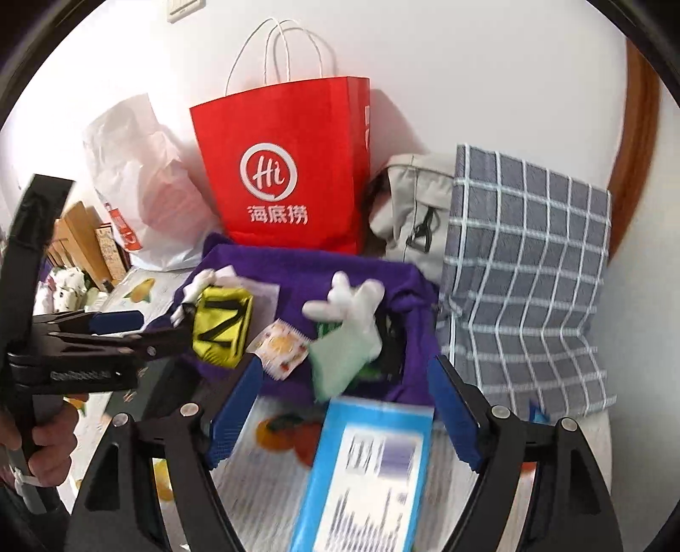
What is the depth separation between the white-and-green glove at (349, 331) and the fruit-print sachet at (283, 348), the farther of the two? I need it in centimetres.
~4.2 centimetres

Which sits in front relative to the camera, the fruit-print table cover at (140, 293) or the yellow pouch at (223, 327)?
the yellow pouch

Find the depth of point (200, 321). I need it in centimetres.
~29.1 centimetres

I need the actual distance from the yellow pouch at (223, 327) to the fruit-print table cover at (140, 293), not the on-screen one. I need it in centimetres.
~25.5 centimetres

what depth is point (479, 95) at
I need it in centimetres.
~27.1 centimetres

